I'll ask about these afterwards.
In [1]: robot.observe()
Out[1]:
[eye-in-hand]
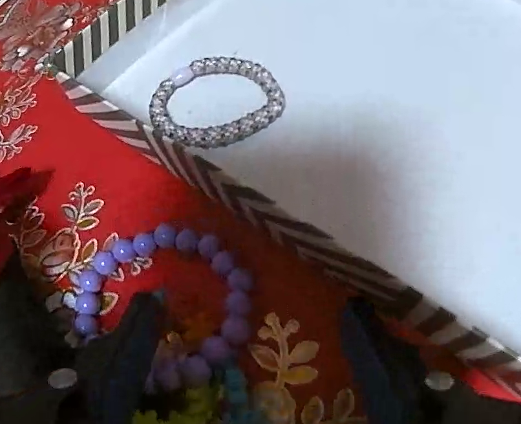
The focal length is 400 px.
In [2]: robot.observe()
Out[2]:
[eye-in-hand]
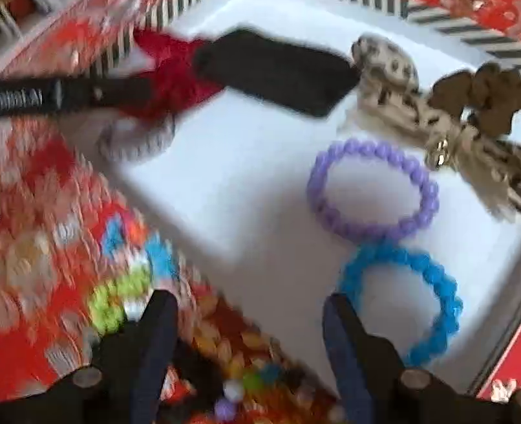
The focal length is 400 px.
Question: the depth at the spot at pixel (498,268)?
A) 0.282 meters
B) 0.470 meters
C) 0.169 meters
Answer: C) 0.169 meters

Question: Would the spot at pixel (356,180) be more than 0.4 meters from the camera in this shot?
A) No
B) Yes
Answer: A) No

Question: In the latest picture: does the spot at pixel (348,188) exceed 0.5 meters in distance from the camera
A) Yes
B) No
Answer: B) No

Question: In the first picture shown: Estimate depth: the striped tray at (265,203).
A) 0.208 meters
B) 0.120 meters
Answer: B) 0.120 meters

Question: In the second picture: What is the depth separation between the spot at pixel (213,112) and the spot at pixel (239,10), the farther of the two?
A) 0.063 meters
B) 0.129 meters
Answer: A) 0.063 meters

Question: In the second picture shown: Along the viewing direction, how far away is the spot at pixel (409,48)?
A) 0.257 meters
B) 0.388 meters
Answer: A) 0.257 meters

